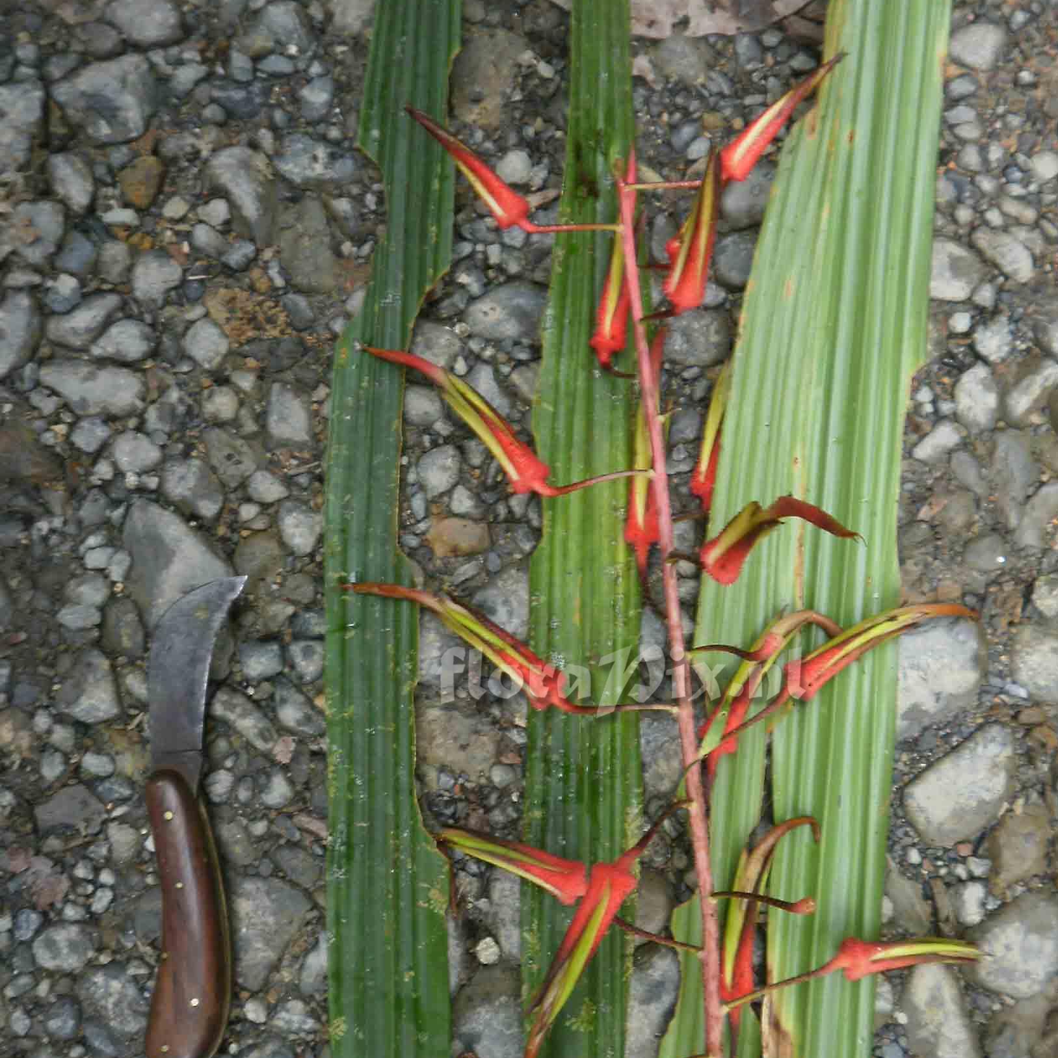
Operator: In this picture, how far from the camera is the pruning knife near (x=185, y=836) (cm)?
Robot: ~58.3 cm
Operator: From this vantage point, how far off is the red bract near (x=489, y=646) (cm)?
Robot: ~54.3 cm
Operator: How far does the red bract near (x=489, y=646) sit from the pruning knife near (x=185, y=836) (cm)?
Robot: ~13.9 cm
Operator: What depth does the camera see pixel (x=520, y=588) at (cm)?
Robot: ~61.0 cm
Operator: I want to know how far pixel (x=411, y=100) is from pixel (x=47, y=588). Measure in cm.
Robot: ~23.3 cm
